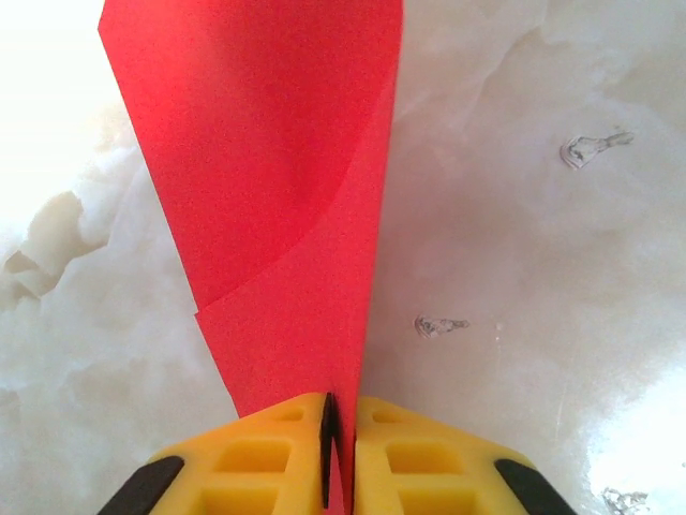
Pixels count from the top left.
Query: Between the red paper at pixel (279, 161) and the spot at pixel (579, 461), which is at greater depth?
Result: The red paper at pixel (279, 161) is deeper.
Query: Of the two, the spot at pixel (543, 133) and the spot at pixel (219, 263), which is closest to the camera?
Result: The spot at pixel (543, 133), by the look of it.
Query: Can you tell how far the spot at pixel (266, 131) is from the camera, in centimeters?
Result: Roughly 11.7 cm from the viewpoint.
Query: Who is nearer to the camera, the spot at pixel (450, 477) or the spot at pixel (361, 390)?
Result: The spot at pixel (450, 477) is nearer.
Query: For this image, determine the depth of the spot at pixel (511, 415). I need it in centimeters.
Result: It's roughly 9.7 cm from the lens.
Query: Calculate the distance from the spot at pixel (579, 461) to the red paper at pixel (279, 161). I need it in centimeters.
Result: ~10.3 cm
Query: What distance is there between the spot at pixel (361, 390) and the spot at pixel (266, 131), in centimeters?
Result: Best guess: 7.4 cm.
